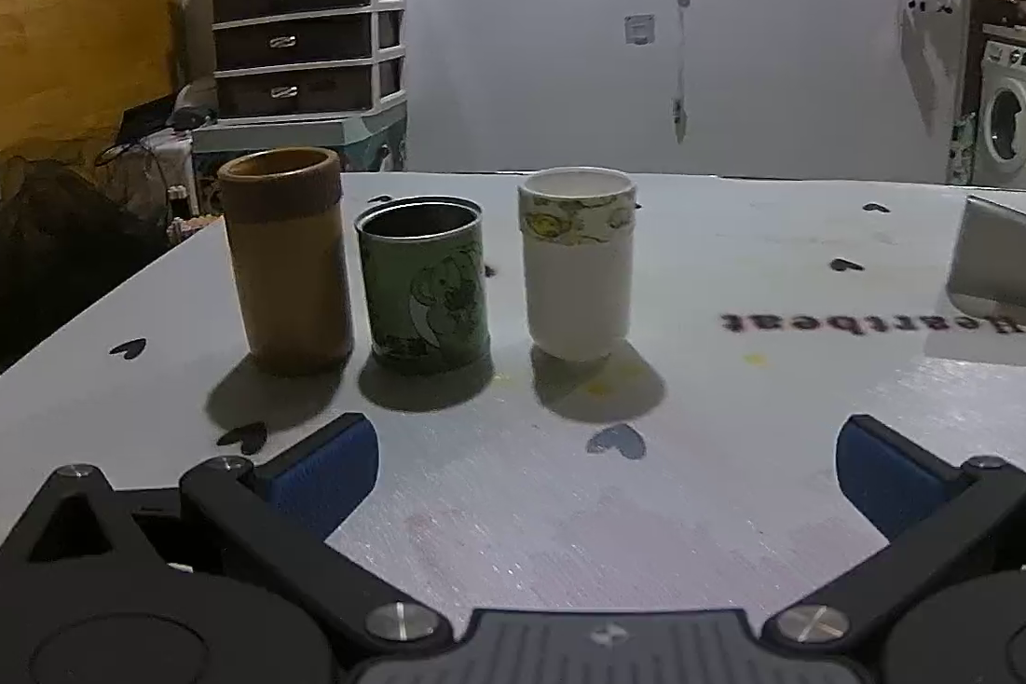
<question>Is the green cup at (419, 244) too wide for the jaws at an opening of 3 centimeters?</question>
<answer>Yes.</answer>
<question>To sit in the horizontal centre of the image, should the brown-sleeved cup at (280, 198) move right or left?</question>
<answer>Right.</answer>
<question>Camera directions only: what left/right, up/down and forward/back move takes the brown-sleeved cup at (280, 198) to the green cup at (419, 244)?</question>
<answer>Right 7.3 centimeters, then down 2.4 centimeters, then forward 2.0 centimeters.</answer>
